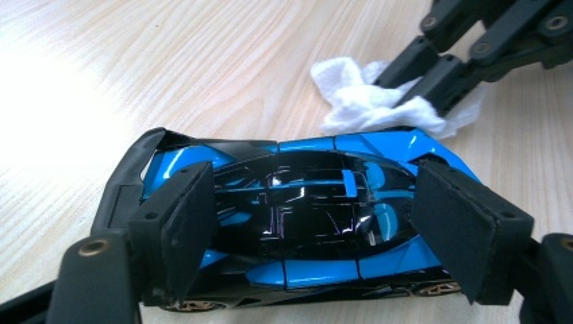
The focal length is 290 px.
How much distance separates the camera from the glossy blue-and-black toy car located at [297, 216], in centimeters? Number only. 9.0
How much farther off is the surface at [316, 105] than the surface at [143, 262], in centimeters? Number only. 11.6
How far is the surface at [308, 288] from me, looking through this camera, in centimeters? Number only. 8.5
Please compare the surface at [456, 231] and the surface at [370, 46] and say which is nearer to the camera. surface at [456, 231]
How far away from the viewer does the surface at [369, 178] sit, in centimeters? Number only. 10.2
